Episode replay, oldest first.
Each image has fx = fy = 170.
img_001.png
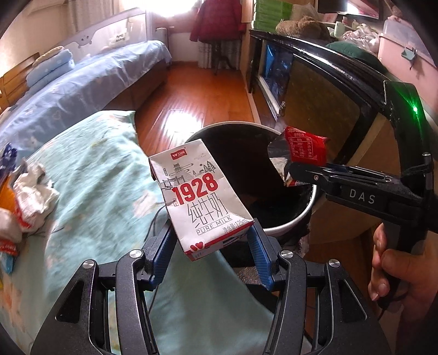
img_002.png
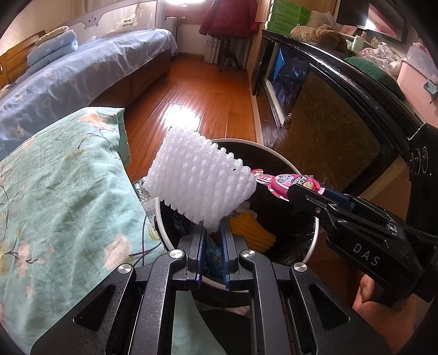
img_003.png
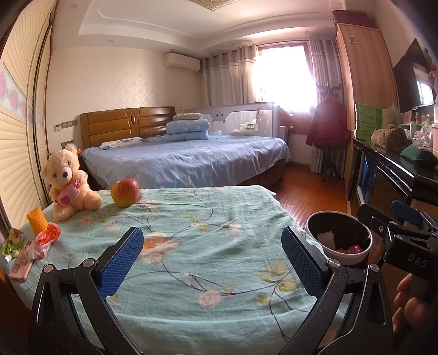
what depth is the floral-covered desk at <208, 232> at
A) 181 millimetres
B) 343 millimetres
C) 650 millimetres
B
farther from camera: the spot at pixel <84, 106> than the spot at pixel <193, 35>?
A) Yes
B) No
B
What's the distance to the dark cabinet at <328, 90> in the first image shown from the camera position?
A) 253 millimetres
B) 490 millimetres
A
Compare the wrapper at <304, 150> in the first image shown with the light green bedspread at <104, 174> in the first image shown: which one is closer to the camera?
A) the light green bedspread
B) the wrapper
B
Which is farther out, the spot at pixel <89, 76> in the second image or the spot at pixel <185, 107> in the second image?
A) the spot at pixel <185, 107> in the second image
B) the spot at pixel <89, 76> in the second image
A
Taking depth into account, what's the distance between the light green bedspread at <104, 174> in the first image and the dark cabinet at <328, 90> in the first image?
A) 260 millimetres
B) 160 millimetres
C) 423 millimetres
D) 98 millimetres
C
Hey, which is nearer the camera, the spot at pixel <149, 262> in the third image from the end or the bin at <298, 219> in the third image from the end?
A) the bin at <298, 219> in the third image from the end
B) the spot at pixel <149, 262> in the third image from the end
B
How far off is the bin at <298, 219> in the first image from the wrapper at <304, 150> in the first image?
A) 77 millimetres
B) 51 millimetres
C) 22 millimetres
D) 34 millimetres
A
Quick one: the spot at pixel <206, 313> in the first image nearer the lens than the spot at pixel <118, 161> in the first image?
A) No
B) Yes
B
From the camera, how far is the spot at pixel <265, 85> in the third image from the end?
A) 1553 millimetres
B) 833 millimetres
B
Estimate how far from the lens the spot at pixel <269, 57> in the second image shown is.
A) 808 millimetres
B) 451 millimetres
A
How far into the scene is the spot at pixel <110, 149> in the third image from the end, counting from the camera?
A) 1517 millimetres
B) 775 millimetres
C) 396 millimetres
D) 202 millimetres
D
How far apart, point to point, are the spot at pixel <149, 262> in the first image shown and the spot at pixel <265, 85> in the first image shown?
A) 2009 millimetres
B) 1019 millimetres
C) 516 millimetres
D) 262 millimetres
B
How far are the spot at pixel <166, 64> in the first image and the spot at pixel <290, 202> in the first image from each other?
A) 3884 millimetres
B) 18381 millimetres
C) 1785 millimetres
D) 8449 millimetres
C
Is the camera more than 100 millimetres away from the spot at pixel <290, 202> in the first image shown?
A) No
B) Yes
B
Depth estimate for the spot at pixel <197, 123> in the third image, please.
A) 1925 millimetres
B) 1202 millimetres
A
